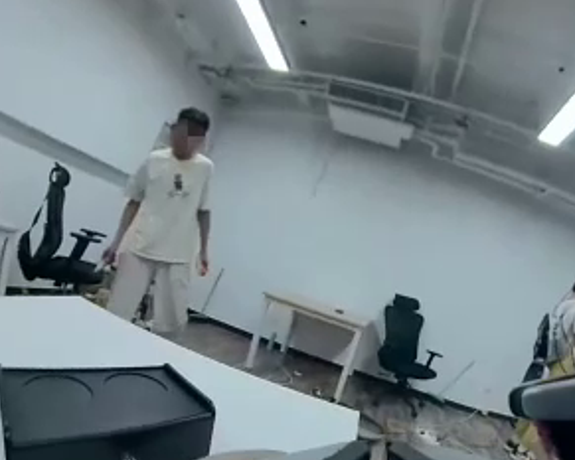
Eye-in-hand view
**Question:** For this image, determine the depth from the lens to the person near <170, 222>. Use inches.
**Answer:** Somewhere near 72.0 in.

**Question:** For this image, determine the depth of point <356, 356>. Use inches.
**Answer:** Somewhere near 127.9 in.

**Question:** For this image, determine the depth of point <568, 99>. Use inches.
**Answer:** Somewhere near 61.6 in.

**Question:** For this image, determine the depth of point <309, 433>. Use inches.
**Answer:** Somewhere near 18.1 in.

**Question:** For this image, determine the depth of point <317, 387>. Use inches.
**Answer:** Somewhere near 102.0 in.

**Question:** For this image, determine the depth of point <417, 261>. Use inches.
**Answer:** Somewhere near 129.7 in.

